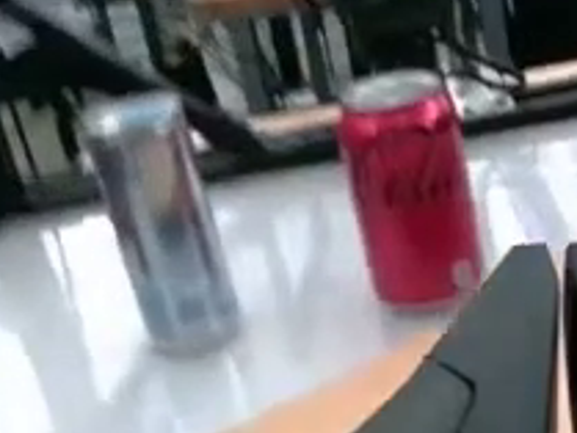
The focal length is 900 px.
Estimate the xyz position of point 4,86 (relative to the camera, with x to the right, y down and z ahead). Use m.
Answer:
(-0.239, -0.115, 0.828)

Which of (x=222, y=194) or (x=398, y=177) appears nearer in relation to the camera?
(x=398, y=177)

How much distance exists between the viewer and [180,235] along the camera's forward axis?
0.514 metres

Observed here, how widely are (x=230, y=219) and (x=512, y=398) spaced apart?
2.168ft

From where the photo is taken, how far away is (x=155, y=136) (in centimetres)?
49.6

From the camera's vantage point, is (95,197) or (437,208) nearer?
(437,208)

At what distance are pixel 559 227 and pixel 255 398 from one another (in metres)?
0.231

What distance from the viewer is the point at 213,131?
0.806 meters

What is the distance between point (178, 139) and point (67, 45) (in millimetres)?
333

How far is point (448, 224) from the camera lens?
48.0 cm

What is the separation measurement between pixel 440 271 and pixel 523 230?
11.6cm

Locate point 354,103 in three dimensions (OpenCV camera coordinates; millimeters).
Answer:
(36, -60, 473)

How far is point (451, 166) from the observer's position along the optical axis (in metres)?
0.473

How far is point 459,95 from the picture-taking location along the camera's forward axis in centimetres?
80.5

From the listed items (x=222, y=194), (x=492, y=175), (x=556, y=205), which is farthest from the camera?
(x=222, y=194)

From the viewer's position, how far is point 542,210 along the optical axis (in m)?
0.598

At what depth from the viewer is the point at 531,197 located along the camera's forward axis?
2.043 feet

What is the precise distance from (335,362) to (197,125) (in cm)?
37.1

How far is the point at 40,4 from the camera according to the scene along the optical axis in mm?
792

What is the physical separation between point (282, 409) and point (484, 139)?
45.7 centimetres

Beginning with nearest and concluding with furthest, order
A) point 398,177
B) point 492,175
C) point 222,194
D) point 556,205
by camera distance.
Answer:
point 398,177 < point 556,205 < point 492,175 < point 222,194

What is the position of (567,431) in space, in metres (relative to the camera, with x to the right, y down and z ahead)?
(0.097, 0.076, 0.305)

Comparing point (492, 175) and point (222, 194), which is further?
point (222, 194)
